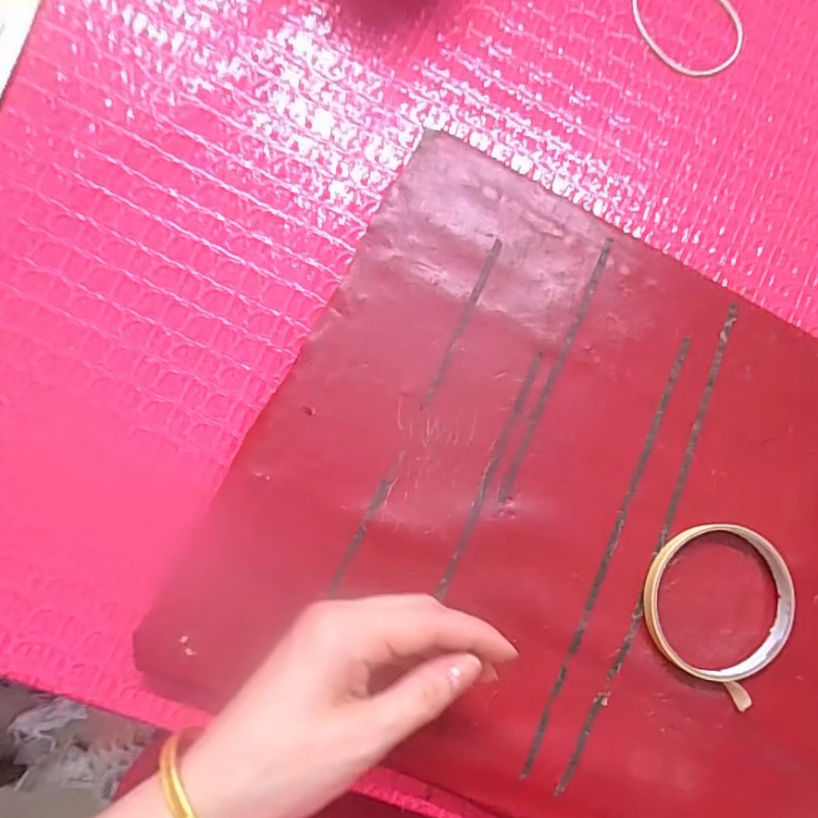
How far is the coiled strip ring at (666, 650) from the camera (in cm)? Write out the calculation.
Edges: (756, 531), (679, 671)
Actual size ~ 8.5 cm
Size in pixels = sqrt((756 - 679)**2 + (671 - 531)**2) = 160 px
Focal length ~ 580 px
Distance from the camera = focal length * actual size / size in pixels = 580 * 8.5 / 160 = 30.8 cm
